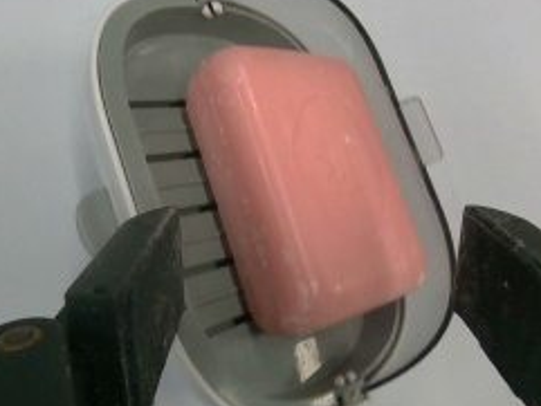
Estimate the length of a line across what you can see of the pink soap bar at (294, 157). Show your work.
True size ≈ 7.6 cm
Endpoints: (258, 48), (348, 318)
Size in pixels = √((348 - 258)² + (318 - 48)²) = 285 px
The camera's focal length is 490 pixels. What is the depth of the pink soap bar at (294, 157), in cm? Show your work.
Distance = focal length · true size / size in pixels = 490 · 7.6 / 285 = 13.1 cm
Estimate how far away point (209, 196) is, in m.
0.137
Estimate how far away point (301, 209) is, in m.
0.123
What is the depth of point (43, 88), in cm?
18.0
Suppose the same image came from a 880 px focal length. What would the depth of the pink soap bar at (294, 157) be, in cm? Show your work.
Distance = focal length · true size / size in pixels = 880 · 7.6 / 285 = 23.5 cm
